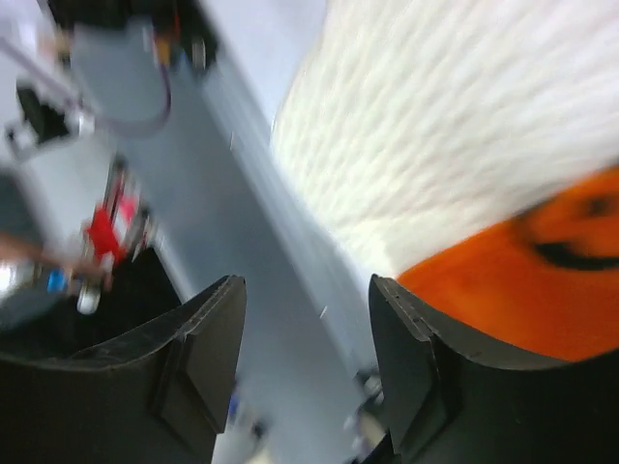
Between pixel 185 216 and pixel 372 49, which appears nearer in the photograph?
pixel 372 49

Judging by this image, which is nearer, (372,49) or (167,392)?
(167,392)

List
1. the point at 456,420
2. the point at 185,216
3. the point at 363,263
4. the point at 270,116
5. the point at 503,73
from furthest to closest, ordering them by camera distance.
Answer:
the point at 185,216, the point at 270,116, the point at 363,263, the point at 503,73, the point at 456,420

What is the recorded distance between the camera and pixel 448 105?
6.55 inches

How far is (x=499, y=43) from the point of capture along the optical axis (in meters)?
0.143

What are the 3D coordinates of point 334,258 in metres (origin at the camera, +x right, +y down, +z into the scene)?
(0.029, 0.027, 0.415)

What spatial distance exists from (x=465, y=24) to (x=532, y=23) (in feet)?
0.076

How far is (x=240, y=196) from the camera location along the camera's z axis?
1.687 feet

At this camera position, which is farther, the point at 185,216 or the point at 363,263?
the point at 185,216

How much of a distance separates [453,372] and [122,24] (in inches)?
19.23

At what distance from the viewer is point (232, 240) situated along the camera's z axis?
578 millimetres

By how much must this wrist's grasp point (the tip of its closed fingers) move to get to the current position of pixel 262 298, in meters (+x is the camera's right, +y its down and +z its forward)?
(-0.065, 0.079, 0.429)

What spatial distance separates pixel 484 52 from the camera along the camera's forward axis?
0.147 m

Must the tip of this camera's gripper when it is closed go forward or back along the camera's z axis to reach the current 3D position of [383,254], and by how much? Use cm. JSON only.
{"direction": "forward", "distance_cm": 8.5}

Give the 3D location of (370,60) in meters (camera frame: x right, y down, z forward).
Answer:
(0.029, -0.081, 0.176)

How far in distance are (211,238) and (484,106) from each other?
0.534 m

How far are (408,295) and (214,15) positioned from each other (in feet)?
1.356

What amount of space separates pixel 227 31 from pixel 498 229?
1.177 ft

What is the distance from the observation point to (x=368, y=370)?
43.9cm

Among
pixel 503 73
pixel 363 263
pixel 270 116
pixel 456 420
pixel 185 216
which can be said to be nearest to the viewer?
pixel 456 420

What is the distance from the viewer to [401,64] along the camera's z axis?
0.553ft

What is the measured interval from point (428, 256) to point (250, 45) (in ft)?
0.981

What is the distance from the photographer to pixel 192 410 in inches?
3.41

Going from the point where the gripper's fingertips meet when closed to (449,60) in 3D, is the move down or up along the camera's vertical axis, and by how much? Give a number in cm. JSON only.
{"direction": "up", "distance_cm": 9.1}

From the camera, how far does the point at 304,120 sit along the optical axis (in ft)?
0.759

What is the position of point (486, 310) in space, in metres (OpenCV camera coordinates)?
(0.083, 0.036, 0.176)

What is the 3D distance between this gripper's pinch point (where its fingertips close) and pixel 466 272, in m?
0.087
